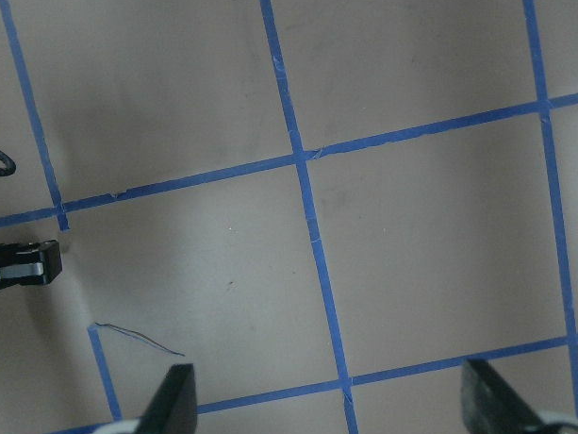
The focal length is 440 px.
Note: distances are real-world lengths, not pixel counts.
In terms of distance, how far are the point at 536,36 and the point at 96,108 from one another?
0.42 meters

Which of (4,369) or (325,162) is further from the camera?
(4,369)

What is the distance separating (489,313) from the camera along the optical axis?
0.45 metres

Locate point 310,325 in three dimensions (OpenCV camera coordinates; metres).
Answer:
(0.022, 0.111, 0.453)

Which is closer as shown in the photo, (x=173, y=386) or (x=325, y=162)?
(x=173, y=386)

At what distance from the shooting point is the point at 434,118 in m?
0.42

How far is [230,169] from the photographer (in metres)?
0.43

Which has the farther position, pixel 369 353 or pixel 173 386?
pixel 369 353

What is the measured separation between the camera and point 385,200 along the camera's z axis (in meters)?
0.43

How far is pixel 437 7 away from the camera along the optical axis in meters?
0.41

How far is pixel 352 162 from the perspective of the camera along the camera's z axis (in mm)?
428

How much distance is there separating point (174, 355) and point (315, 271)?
0.566 feet

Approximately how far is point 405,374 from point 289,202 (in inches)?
8.57

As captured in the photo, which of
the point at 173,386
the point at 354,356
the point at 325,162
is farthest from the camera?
the point at 354,356

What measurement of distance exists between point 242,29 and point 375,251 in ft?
0.82

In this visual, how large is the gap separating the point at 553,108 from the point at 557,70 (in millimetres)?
35

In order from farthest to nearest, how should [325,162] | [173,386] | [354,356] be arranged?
[354,356]
[325,162]
[173,386]

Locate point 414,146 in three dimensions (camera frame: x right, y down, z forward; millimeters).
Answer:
(122, -68, 424)

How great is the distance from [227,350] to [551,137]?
1.266 feet

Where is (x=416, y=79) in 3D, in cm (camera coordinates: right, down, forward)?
(12.1, -13.1, 41.5)

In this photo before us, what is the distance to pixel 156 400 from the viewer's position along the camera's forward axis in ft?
0.40

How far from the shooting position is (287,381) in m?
0.46

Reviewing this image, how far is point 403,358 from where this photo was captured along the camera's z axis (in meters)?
0.46
